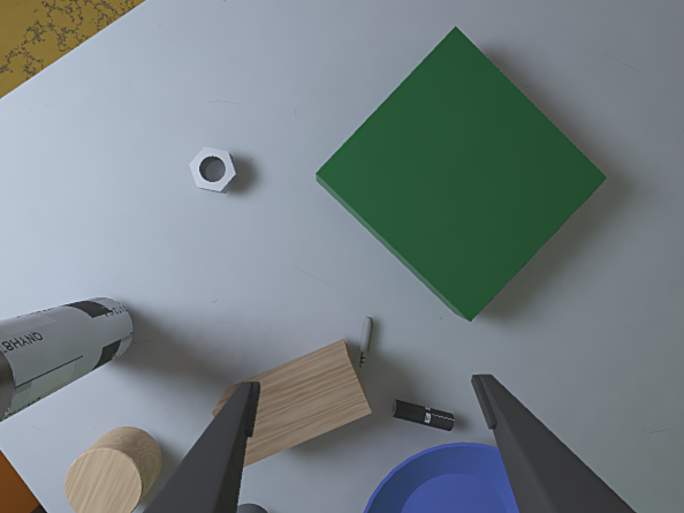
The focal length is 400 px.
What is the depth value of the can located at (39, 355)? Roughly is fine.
~218 millimetres.
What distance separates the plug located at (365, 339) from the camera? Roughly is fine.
~329 millimetres.
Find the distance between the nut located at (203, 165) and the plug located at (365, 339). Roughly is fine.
~193 millimetres.
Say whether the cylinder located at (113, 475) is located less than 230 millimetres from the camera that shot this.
No.
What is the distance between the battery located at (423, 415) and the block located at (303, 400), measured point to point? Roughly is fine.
~106 millimetres.
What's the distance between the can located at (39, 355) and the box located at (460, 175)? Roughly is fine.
~292 millimetres.
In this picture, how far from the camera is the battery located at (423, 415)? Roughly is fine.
~328 millimetres.
